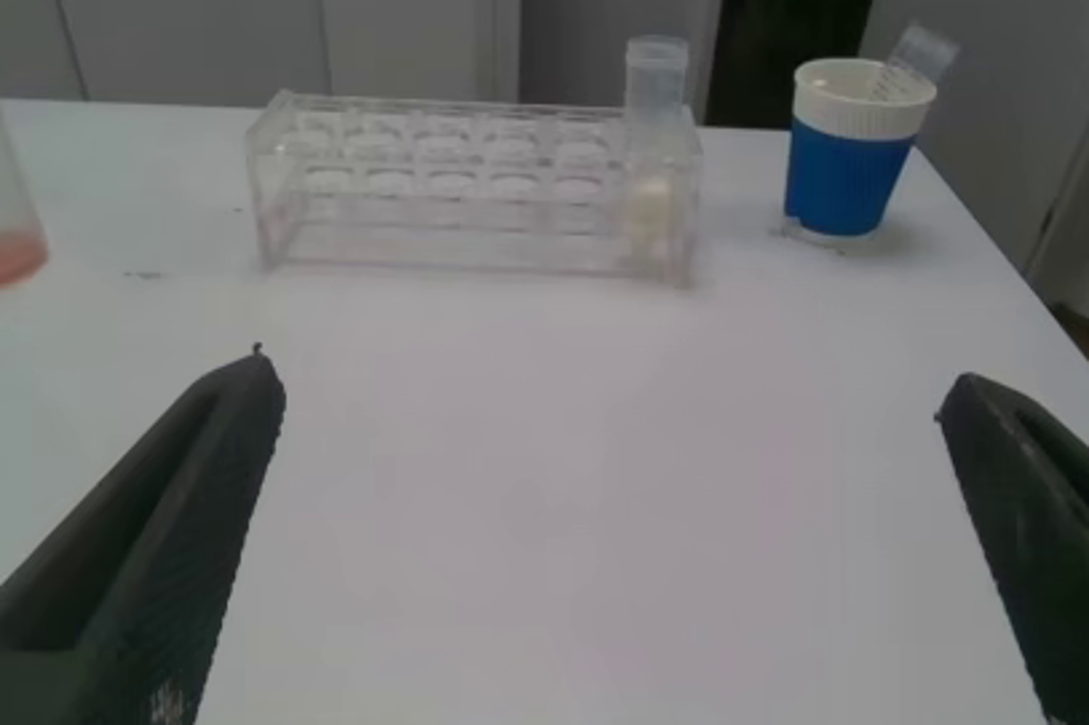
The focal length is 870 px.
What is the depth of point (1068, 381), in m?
0.42
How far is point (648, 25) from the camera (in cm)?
119.4
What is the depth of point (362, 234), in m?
0.48
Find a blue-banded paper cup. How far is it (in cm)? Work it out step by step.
Position in the image: (862, 102)
Endpoints: (852, 236), (867, 62)
Apparent size = √((867 - 852)² + (236 - 62)²) = 175 px
Physical size ≈ 10.2 cm
Distance = focal length × physical size / apparent size = 870 × 10.2 / 175 = 50.7 cm
